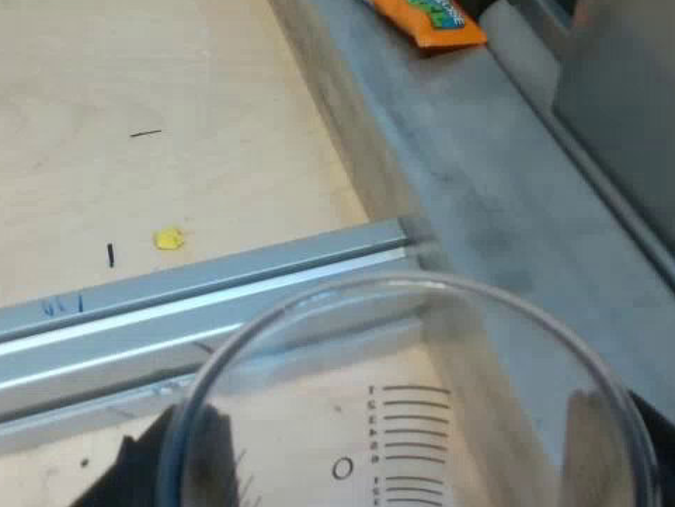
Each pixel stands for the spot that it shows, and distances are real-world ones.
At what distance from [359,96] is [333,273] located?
6.7 cm

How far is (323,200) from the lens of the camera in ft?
1.04

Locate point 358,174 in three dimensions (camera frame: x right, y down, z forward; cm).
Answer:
(0.8, -2.8, 30.7)

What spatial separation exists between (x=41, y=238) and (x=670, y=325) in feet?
0.69

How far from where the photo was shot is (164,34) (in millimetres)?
400

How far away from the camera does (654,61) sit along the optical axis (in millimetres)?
220

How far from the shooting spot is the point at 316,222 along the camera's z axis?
0.31 metres

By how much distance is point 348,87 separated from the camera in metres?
0.29

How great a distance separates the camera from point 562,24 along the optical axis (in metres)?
0.27

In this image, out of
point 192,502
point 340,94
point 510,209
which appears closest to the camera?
point 192,502

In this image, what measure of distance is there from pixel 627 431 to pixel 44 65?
343 millimetres

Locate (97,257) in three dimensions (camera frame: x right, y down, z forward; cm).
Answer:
(-8.3, 0.2, 29.7)

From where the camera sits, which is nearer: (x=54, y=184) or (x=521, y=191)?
(x=521, y=191)

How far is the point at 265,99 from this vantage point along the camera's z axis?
0.36 m

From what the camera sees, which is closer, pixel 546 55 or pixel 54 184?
pixel 546 55

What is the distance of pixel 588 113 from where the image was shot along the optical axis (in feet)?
0.83

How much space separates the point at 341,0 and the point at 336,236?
107 millimetres
